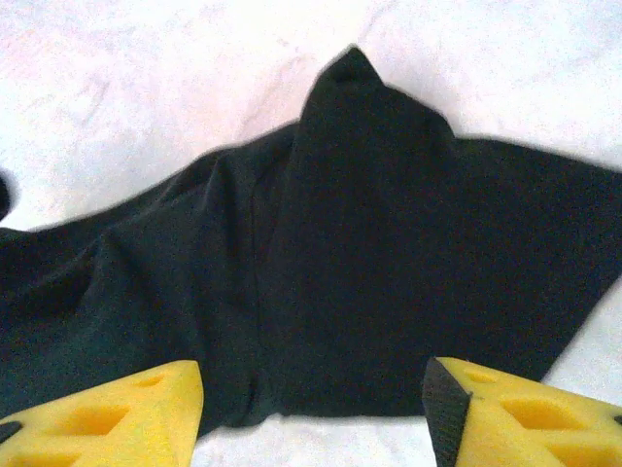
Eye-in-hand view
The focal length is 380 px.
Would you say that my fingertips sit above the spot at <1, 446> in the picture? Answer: yes
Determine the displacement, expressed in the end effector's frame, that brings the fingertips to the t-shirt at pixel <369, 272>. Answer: right by 3.0 cm, down by 3.1 cm, forward by 9.9 cm
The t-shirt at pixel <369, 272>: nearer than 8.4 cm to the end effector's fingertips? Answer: no
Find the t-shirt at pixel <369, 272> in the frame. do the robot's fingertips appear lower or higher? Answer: lower
